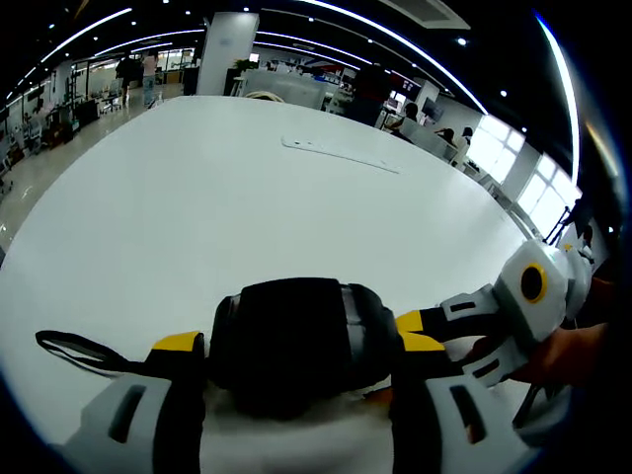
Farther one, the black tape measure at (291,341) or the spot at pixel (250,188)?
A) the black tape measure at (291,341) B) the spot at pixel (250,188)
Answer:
B
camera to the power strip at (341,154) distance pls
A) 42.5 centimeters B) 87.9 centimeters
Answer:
A
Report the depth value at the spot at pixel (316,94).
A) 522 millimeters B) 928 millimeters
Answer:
B
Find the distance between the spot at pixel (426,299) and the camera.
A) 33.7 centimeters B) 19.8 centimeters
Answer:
B
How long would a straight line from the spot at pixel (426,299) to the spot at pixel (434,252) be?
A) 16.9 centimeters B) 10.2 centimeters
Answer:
B
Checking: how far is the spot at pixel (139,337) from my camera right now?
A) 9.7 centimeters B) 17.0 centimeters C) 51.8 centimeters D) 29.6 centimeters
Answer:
A
